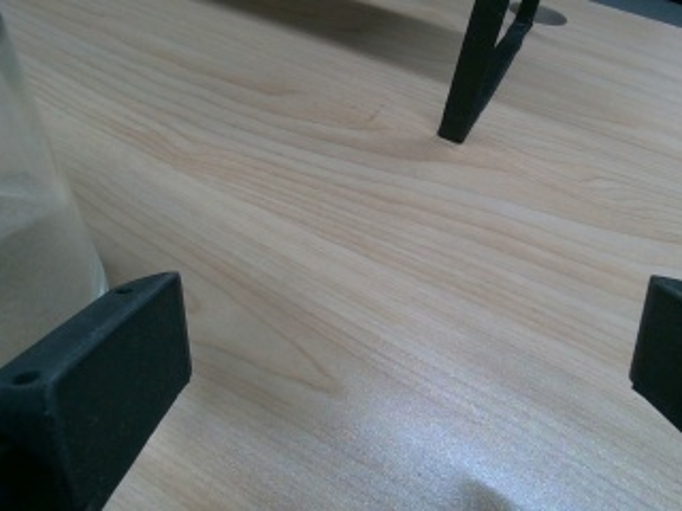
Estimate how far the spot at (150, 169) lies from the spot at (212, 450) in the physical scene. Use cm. 10.2 cm
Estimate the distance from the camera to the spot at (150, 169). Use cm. 16.3 cm
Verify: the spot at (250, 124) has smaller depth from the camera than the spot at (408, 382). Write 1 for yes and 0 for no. 0
